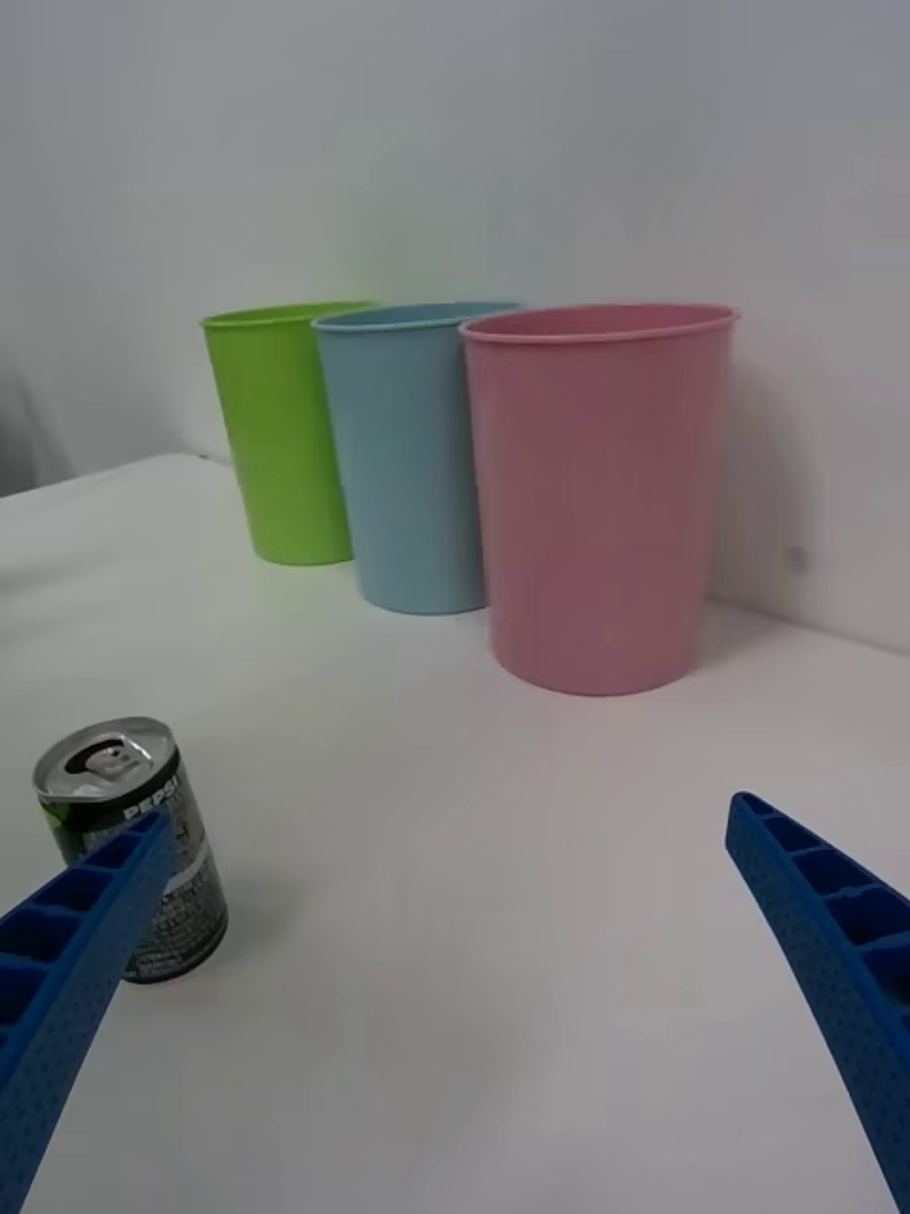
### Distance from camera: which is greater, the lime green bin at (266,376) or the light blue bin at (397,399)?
the lime green bin

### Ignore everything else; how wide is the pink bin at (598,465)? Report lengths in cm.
approx. 14.5 cm

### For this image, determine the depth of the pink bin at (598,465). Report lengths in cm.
approx. 41.3 cm

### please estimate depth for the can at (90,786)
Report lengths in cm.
approx. 27.6 cm

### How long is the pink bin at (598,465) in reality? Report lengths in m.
approx. 0.266 m

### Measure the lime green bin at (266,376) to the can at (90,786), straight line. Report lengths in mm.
approx. 443 mm

